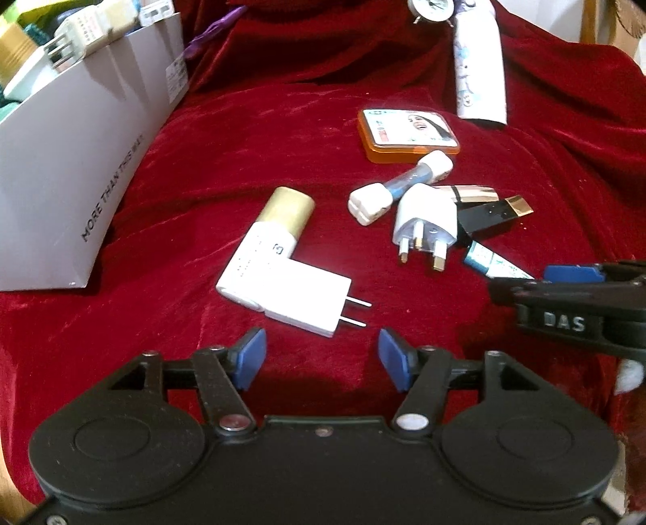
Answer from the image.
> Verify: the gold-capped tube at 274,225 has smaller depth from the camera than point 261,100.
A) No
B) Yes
B) Yes
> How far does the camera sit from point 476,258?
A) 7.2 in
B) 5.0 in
A) 7.2 in
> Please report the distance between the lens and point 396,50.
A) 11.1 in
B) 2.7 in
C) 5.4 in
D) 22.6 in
A) 11.1 in
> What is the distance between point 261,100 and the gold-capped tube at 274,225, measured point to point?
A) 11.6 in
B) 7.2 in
B) 7.2 in
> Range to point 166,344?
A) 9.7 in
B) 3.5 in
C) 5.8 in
C) 5.8 in
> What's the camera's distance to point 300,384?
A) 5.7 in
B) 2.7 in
A) 5.7 in
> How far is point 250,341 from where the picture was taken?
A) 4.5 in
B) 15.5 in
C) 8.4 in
A) 4.5 in
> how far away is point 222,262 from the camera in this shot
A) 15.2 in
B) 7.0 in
B) 7.0 in
